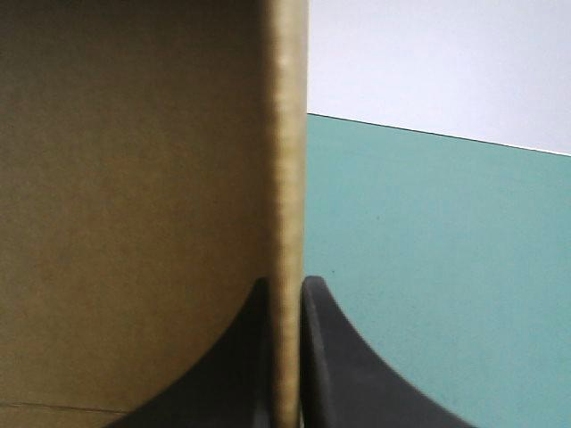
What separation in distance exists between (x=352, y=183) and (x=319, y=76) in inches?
5.96

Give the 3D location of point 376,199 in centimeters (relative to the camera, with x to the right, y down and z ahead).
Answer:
(11.1, 0.7, 53.0)

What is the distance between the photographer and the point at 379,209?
52.3cm

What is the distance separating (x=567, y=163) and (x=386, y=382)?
0.621 metres

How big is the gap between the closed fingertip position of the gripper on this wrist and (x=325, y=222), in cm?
38.9

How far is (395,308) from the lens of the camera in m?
0.459

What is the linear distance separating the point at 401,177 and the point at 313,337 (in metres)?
0.484

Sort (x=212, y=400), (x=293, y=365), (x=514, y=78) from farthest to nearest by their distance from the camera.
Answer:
1. (x=514, y=78)
2. (x=293, y=365)
3. (x=212, y=400)

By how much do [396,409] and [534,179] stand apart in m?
0.582

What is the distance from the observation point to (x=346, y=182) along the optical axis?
1.769ft

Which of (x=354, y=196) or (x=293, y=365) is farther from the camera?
(x=354, y=196)

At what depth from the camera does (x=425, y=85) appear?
0.571 m

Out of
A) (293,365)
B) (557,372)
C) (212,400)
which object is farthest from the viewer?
(557,372)

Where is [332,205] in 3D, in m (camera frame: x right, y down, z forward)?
(0.056, 0.014, 0.521)

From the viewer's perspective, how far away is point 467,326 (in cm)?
45.4

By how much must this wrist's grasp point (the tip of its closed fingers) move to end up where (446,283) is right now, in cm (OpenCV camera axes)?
(17.3, 6.6, 35.6)

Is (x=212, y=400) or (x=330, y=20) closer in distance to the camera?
(x=212, y=400)

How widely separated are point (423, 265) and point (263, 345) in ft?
1.432

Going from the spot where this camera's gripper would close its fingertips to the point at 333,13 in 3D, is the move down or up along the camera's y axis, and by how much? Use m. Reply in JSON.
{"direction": "up", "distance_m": 0.254}

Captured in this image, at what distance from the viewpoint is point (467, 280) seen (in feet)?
1.581

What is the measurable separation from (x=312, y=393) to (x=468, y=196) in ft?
1.684

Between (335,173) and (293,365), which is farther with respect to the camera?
(335,173)

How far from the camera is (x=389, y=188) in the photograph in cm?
53.9

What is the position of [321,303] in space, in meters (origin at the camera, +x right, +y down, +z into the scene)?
(0.008, 0.025, 0.101)

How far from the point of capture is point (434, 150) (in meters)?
0.575

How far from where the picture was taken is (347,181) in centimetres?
54.0

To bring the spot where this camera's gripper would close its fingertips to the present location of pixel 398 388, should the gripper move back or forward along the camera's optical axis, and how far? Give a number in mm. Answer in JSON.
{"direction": "back", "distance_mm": 51}
